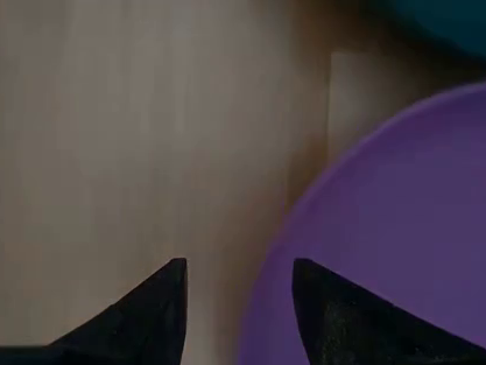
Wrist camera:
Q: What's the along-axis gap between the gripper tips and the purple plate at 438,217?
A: 4.4 cm
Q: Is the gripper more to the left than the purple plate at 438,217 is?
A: yes
